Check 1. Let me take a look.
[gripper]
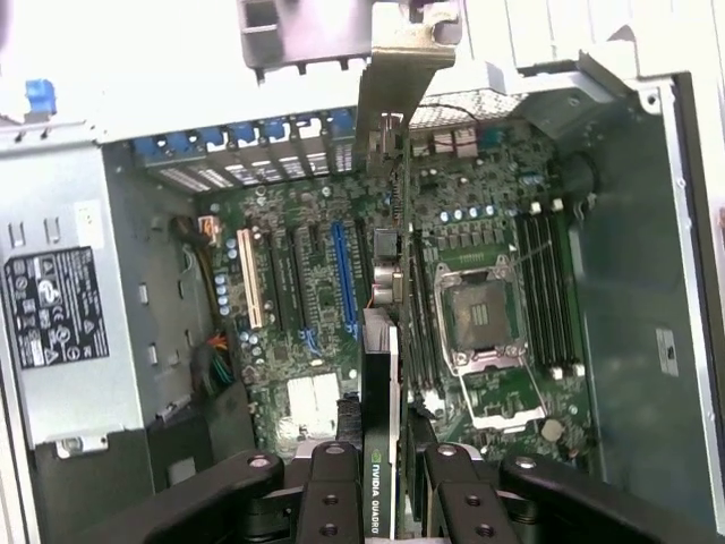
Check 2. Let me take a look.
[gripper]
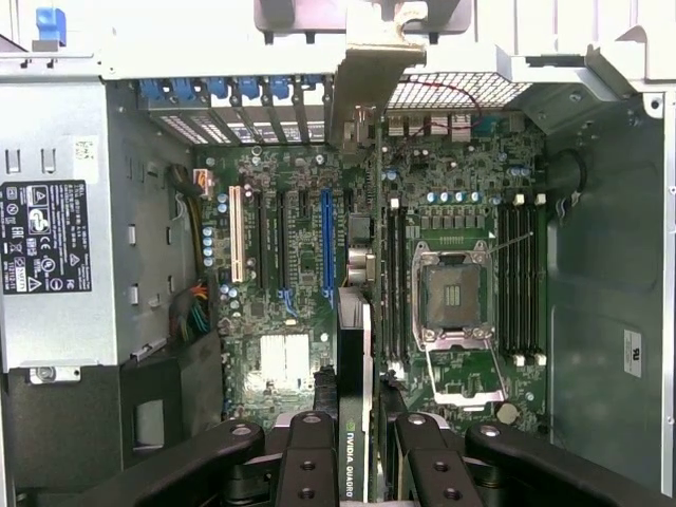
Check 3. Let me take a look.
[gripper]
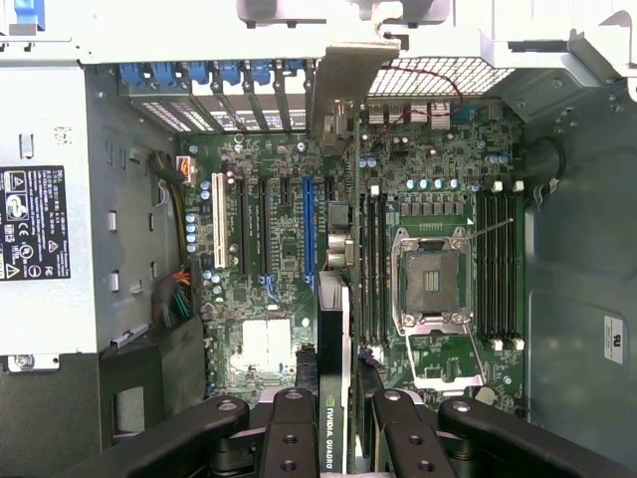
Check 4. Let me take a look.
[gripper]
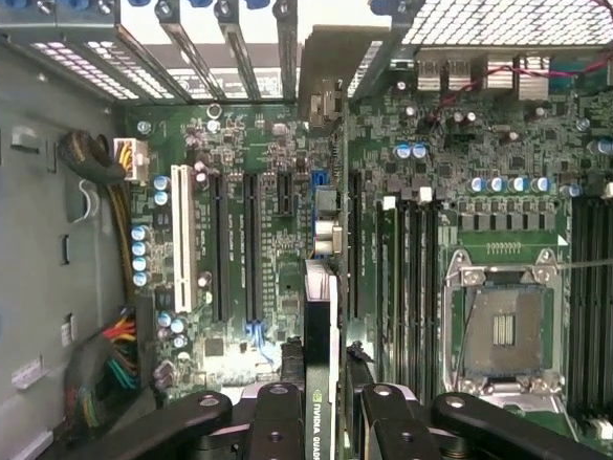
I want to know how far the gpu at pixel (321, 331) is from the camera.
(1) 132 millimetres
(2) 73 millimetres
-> 1
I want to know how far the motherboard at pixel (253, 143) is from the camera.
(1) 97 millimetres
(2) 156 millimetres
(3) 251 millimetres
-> 3
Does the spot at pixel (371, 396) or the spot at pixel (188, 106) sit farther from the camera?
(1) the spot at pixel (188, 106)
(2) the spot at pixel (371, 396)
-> 1
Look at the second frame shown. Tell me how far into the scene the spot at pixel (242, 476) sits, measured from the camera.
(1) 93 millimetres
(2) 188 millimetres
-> 1
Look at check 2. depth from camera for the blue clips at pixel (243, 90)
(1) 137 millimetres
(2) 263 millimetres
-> 2
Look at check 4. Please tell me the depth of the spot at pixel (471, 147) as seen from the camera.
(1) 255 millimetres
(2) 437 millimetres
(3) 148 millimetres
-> 1
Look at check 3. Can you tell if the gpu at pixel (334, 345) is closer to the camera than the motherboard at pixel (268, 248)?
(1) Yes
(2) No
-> 1
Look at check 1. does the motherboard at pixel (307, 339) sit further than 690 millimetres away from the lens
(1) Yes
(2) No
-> 2
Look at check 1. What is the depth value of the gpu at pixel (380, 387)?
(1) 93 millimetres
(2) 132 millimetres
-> 2
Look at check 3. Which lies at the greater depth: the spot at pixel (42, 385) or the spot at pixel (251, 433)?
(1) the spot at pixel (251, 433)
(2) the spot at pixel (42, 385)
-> 2
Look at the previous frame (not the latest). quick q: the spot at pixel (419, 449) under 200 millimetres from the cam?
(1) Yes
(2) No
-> 1
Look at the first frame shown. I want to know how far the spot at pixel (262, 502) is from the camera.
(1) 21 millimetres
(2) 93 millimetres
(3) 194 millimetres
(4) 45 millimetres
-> 2
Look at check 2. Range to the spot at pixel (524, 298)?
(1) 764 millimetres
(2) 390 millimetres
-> 2
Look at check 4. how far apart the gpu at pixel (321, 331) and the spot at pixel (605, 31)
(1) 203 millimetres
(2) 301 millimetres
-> 1
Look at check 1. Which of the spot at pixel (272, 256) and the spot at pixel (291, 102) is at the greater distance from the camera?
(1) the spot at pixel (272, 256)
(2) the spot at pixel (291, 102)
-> 1
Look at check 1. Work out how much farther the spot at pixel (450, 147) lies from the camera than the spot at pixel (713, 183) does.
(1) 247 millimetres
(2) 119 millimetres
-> 2
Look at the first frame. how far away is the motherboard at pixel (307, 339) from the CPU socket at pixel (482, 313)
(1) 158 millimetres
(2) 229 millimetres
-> 1
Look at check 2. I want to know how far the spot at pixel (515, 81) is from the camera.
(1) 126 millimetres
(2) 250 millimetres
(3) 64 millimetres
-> 2
